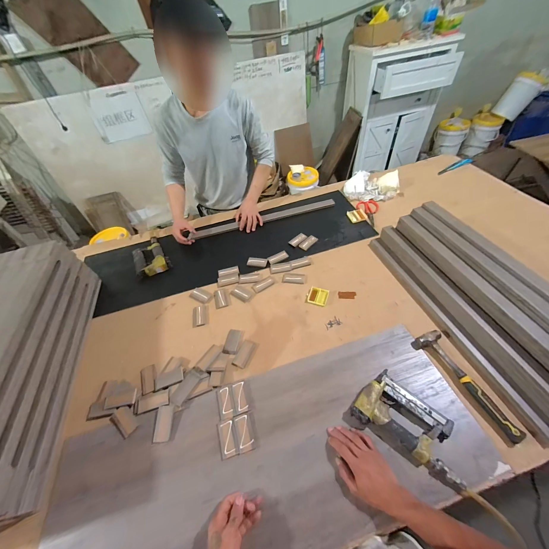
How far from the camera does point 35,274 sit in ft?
2.376

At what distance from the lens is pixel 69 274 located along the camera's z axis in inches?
32.84

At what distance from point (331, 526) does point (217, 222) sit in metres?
1.093

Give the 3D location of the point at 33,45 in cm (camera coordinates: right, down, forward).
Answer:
(-175.9, -167.2, 173.2)

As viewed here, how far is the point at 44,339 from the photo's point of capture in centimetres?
67.3

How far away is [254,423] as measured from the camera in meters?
0.611

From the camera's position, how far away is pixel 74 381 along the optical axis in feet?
2.355

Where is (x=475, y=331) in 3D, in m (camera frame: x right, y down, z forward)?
(0.571, 0.163, 0.674)

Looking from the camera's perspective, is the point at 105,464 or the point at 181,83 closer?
the point at 105,464

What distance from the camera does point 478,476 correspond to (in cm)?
49.4

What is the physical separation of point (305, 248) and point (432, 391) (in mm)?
632

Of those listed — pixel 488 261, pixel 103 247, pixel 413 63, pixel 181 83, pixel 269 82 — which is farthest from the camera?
pixel 269 82

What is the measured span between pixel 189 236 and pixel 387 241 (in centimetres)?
82.9

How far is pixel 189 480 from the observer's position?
1.827ft

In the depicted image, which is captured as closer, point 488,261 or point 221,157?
point 488,261

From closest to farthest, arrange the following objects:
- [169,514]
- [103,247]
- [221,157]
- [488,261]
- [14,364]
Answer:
1. [169,514]
2. [14,364]
3. [488,261]
4. [221,157]
5. [103,247]

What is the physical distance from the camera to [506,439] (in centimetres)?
54.6

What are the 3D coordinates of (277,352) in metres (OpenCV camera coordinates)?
(0.009, 0.240, 0.727)

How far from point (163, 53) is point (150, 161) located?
1.924 meters

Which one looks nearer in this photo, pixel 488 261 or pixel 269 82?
pixel 488 261

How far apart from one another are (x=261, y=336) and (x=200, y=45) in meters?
0.976

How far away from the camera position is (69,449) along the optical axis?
0.611m

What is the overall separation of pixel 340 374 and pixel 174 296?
642mm
